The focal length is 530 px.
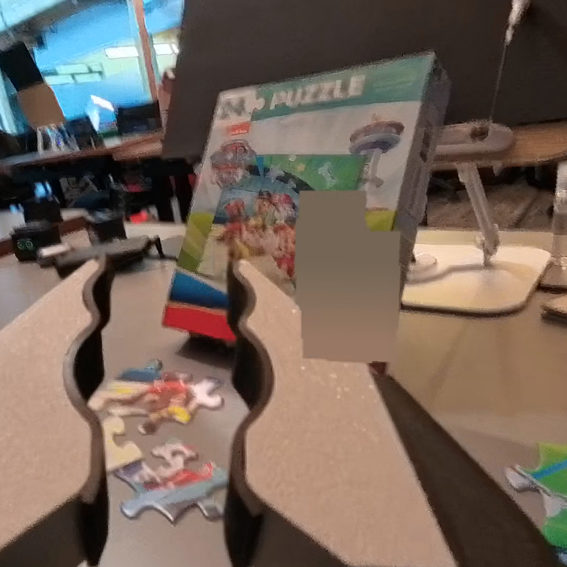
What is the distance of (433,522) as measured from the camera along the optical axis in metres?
0.07

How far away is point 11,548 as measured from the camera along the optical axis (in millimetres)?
57

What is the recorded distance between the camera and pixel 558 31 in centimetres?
38.6

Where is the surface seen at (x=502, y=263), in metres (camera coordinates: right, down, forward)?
(0.193, -0.016, 0.546)

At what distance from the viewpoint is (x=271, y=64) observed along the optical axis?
1.659 feet

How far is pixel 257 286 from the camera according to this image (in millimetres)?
120

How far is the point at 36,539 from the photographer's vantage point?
0.195 ft

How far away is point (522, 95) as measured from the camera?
0.39 m

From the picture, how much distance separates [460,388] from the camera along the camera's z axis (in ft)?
1.17

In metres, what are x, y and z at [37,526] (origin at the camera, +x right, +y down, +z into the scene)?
(-0.031, 0.031, 0.060)

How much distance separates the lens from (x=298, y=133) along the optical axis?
1.360 ft
